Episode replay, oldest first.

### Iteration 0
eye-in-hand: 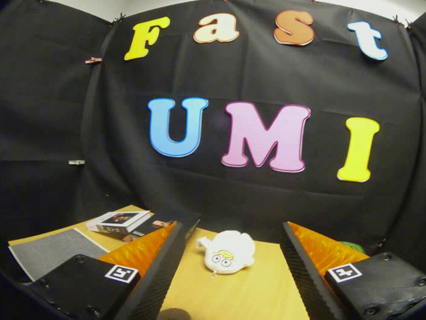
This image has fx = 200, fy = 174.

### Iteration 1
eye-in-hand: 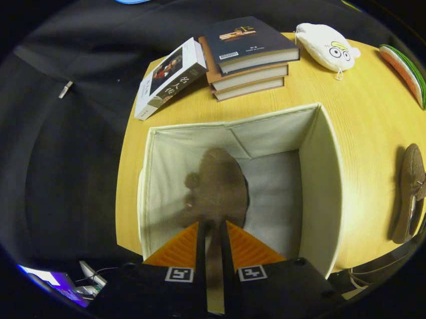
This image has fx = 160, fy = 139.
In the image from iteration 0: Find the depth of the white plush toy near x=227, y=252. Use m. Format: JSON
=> {"value_m": 0.54}
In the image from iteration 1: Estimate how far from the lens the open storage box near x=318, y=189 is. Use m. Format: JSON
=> {"value_m": 0.17}

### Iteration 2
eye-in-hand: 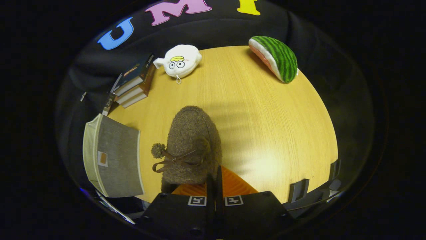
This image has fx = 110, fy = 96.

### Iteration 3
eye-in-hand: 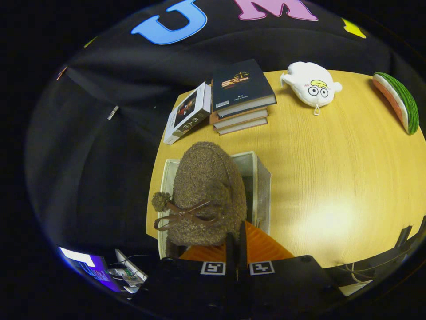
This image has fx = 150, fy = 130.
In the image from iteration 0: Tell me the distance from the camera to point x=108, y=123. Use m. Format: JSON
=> {"value_m": 1.10}
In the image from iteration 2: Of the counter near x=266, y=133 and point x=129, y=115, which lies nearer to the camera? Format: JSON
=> {"value": "counter near x=266, y=133"}
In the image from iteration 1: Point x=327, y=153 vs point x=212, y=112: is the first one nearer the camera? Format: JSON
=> {"value": true}
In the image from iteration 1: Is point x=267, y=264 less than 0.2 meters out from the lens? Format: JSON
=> {"value": true}
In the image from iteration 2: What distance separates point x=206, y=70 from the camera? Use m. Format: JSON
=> {"value_m": 0.38}
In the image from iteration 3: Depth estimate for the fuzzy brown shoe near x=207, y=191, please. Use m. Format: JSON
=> {"value_m": 0.13}
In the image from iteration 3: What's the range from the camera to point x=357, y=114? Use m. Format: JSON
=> {"value_m": 0.26}
